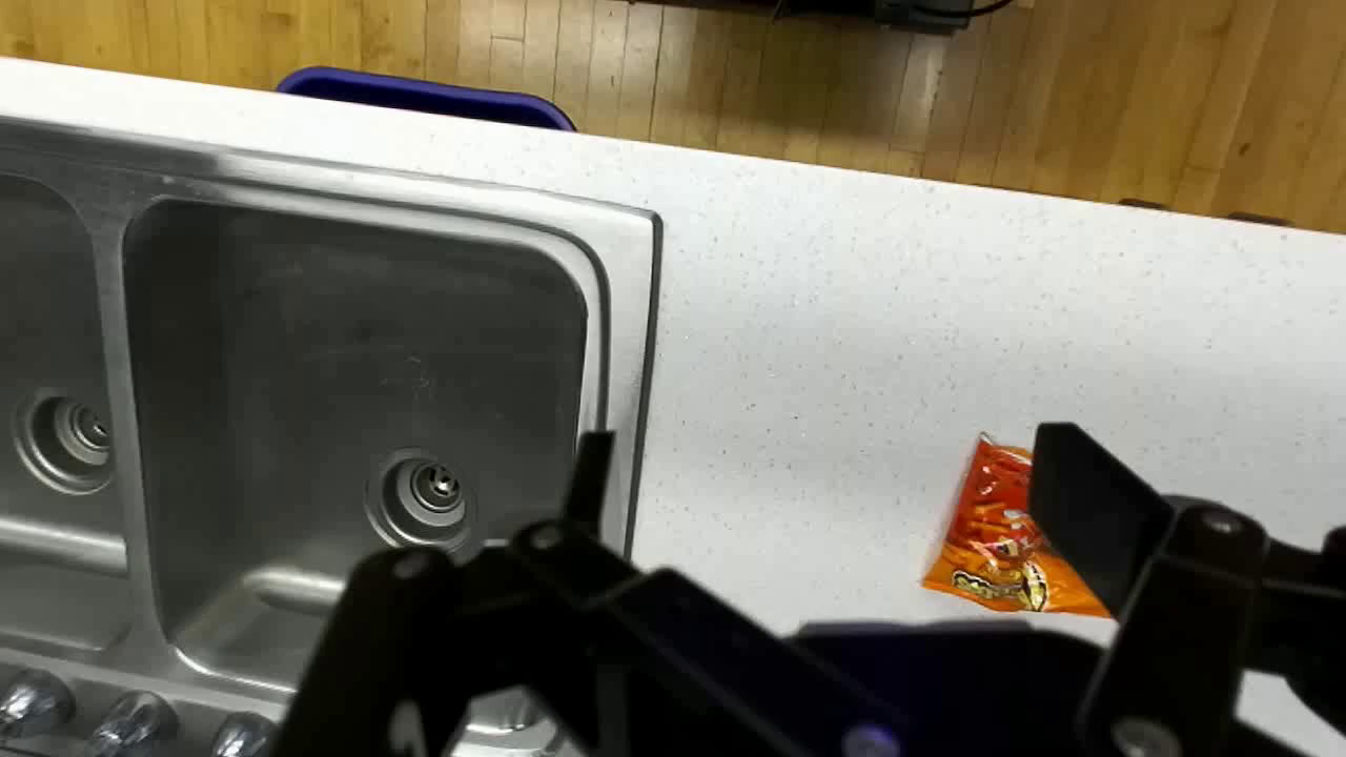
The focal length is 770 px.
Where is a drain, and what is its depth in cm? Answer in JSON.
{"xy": [63, 440], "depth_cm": 80.6}
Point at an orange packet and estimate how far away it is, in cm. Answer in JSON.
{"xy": [997, 566], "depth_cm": 50.5}
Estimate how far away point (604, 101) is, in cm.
159.1
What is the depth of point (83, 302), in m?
0.73
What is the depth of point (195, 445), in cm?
68.5
